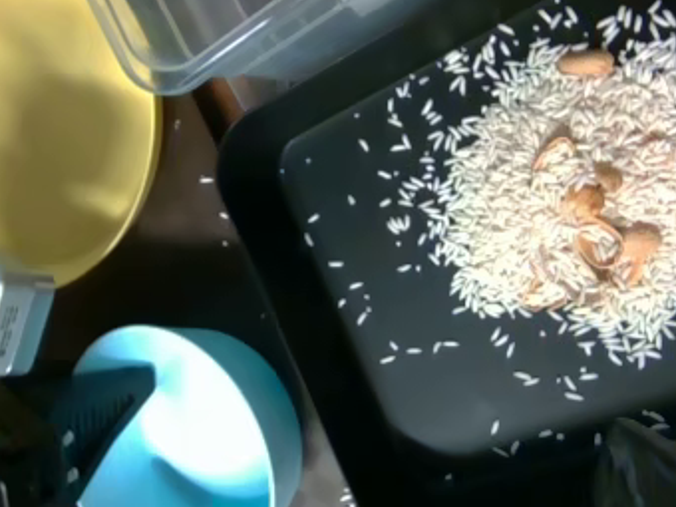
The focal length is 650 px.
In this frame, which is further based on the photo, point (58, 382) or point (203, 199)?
point (203, 199)

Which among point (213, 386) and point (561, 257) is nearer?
point (561, 257)

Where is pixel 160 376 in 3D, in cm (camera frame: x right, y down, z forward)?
(-8.8, 6.1, 31.2)

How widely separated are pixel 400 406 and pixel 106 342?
13.7 cm

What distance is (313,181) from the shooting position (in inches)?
11.23

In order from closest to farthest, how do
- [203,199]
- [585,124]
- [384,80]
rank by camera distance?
[585,124], [384,80], [203,199]

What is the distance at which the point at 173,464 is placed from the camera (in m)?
0.322

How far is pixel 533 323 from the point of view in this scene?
263 mm

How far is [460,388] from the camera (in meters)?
0.276

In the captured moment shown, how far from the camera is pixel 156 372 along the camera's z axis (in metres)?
0.311

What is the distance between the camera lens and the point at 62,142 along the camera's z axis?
32.5 cm

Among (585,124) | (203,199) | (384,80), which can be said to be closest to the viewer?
(585,124)

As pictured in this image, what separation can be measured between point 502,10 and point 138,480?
0.266 metres

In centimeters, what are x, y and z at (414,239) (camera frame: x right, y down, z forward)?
(3.1, -0.6, 27.4)

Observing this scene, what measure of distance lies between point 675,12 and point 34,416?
0.277 m

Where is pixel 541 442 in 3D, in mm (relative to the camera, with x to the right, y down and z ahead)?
(80, 75, 268)

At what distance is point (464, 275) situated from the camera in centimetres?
27.0

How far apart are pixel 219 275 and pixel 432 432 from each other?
11.9cm

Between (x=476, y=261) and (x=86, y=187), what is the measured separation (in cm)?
19.8

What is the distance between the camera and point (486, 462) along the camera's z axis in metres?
0.277

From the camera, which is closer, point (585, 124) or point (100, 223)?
point (585, 124)

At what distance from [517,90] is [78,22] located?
8.25 inches

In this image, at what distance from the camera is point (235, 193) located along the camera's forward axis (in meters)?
0.280
